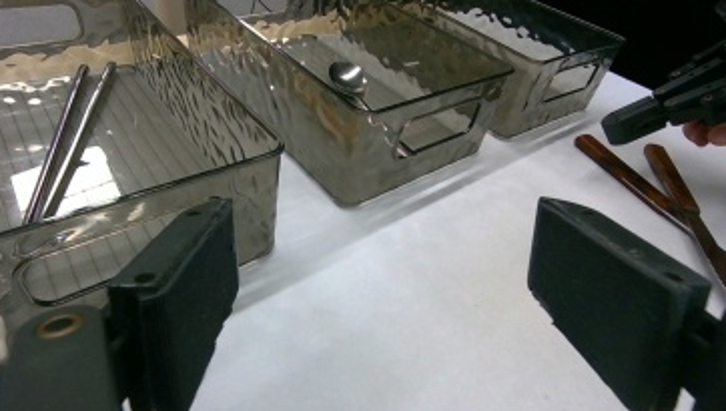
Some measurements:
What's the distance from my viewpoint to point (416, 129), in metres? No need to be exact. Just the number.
0.38

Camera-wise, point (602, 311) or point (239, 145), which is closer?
point (602, 311)

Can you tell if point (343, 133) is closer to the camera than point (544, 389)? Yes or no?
no

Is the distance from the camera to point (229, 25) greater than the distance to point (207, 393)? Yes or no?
yes

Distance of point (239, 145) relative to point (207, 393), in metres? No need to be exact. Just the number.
0.13

